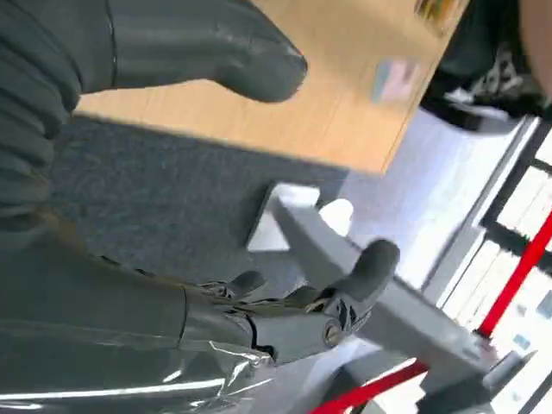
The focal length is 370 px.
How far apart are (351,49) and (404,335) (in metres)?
0.886

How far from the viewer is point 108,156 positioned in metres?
1.042

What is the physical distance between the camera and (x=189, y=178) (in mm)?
1230

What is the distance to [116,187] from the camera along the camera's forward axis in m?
1.099

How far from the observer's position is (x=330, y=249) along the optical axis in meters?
1.357

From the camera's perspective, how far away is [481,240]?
305.7 cm

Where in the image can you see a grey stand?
(386,302)

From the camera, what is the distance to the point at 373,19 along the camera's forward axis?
42.6 cm

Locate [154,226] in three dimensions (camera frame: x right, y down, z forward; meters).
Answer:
(-0.389, 0.063, 1.239)

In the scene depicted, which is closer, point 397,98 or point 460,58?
point 397,98

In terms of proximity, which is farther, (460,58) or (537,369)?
(537,369)

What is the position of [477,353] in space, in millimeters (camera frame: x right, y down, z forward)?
(562, 409, 991)

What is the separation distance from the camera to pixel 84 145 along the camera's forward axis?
99.2 cm

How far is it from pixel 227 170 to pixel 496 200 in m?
2.624

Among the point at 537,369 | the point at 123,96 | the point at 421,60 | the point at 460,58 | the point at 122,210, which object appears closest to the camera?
the point at 123,96

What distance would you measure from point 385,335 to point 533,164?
98.87 inches

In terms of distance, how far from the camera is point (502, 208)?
2.967 m

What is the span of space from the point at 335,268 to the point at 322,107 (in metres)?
0.899
